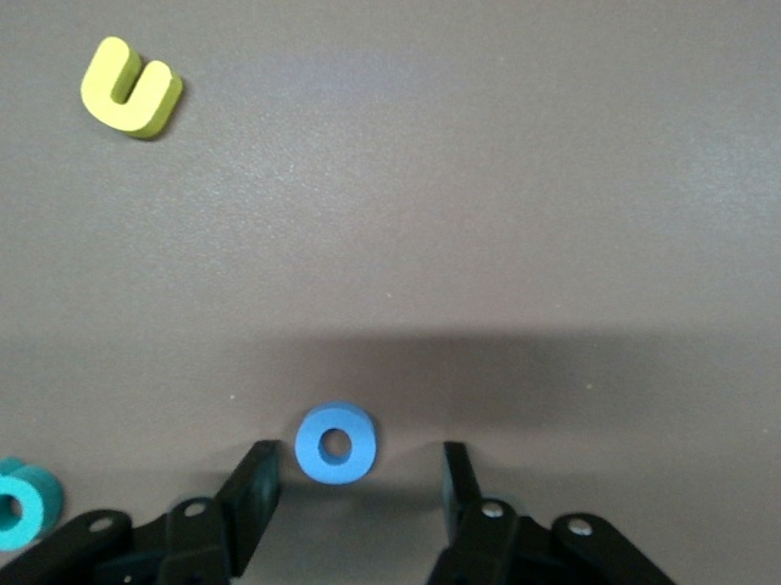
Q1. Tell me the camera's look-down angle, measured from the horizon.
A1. 88 deg.

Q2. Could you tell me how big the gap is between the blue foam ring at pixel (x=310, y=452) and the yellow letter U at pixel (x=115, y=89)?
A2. 9.8 centimeters.

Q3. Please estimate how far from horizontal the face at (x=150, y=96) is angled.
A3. 1 deg.

